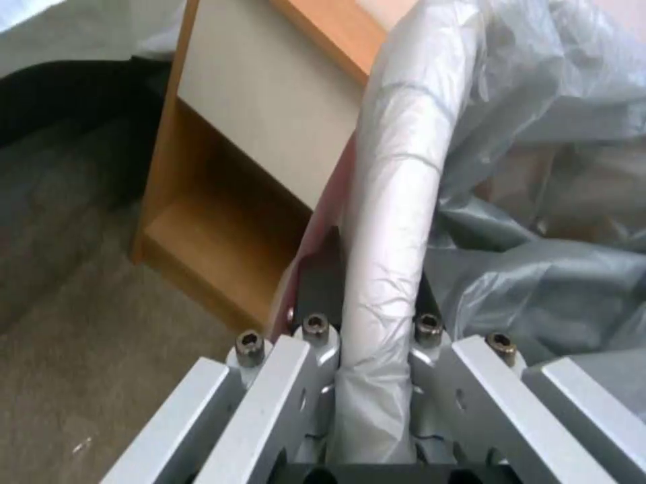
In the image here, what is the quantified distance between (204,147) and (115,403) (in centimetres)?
34.6

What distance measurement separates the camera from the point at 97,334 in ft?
1.618

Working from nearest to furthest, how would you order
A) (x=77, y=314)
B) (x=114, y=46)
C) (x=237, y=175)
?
(x=114, y=46) → (x=77, y=314) → (x=237, y=175)

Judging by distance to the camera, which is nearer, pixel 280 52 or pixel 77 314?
pixel 280 52

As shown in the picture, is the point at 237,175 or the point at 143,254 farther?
the point at 237,175

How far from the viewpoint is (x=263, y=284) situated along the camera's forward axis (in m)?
0.637

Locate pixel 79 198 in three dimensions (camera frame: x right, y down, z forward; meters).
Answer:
(-0.437, -0.058, 0.585)

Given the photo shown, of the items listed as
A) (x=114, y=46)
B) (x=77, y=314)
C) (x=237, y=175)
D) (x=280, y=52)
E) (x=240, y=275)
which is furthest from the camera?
(x=237, y=175)

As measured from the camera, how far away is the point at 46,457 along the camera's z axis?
400mm

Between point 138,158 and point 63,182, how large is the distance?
0.145 m

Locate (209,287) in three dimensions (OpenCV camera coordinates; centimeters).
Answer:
(-19.9, 6.0, 57.5)

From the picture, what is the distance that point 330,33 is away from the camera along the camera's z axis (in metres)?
0.371

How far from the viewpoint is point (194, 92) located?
0.429m

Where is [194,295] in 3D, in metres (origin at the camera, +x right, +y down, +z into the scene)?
(-0.232, 0.072, 0.590)

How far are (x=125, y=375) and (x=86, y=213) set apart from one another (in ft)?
0.800

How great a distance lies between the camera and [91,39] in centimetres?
27.7

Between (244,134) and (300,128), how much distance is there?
0.258 feet

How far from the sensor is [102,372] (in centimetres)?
47.2

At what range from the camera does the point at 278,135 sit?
0.428 meters

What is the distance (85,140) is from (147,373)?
39.5 cm

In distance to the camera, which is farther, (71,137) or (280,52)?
(71,137)

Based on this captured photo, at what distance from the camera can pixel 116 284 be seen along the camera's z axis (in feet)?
1.783

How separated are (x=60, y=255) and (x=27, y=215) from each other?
0.073 m
